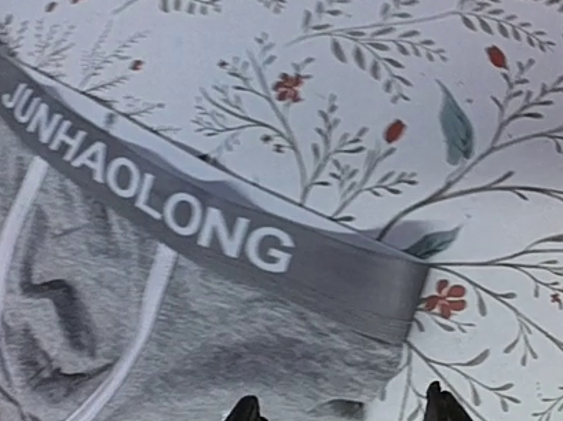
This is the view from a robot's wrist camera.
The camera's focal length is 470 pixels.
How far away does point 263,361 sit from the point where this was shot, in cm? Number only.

19.8

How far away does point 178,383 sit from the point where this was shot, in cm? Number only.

21.3

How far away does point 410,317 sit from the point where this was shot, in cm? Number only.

17.6

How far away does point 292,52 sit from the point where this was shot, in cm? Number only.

18.7

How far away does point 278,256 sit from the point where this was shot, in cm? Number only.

19.3

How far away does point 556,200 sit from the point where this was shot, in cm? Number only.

15.6

